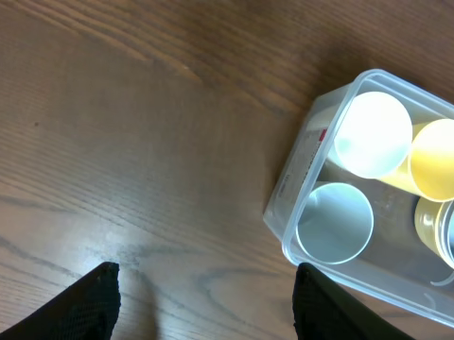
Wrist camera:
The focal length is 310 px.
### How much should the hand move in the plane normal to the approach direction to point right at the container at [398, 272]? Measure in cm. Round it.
right 26 cm, down 22 cm

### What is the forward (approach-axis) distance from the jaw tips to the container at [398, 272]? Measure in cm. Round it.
roughly 23 cm

